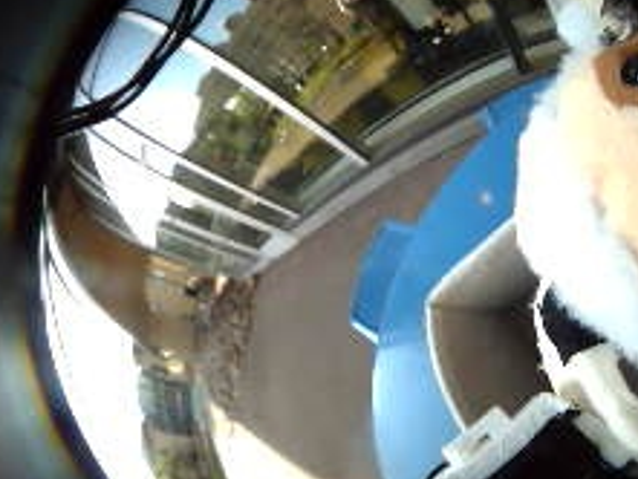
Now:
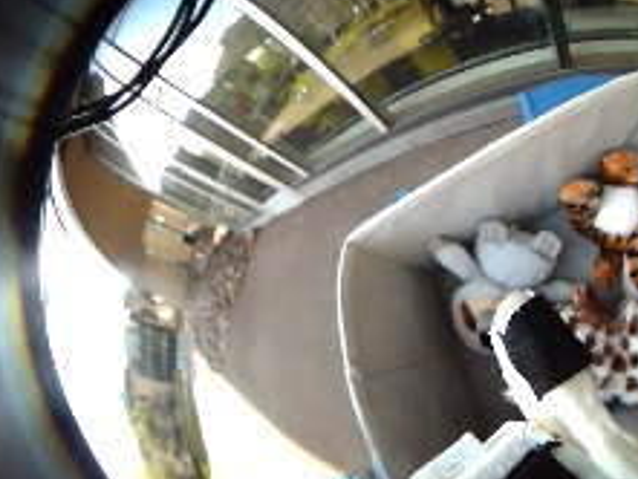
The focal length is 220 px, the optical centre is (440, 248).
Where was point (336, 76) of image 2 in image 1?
[311, 119]
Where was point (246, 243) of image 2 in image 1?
[248, 290]
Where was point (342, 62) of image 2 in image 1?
[315, 103]
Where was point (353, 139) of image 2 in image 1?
[337, 176]
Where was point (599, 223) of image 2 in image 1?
moved
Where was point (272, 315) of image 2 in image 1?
[282, 359]
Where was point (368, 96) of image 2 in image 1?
[344, 133]
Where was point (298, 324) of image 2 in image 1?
[309, 364]
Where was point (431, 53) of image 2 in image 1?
[399, 82]
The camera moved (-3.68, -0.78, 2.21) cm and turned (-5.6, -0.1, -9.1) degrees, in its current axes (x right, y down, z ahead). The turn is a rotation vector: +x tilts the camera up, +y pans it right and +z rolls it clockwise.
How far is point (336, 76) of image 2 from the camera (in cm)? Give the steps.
In image 1: (311, 119)
Lens distortion: too large to triangulate
Depth by eye ≈ 107.2 cm
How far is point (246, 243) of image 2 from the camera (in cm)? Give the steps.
In image 1: (248, 290)
Lens distortion: too large to triangulate
Depth by eye ≈ 323.2 cm
